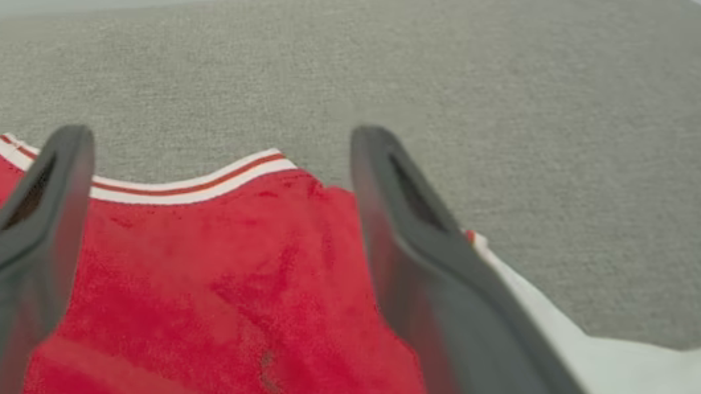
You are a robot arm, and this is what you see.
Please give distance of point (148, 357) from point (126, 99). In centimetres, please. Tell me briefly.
Close to 18.2 cm.
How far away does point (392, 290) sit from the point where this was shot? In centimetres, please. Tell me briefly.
I'd say 9.2 cm.
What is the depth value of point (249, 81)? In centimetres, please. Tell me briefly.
Maybe 35.8 cm.
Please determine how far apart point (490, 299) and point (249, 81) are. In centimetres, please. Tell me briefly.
approx 29.5 cm
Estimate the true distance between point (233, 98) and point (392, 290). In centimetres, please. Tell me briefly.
About 27.0 cm, straight-line.
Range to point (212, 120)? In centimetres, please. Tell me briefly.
About 32.9 cm.
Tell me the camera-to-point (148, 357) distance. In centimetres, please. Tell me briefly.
Close to 20.2 cm.
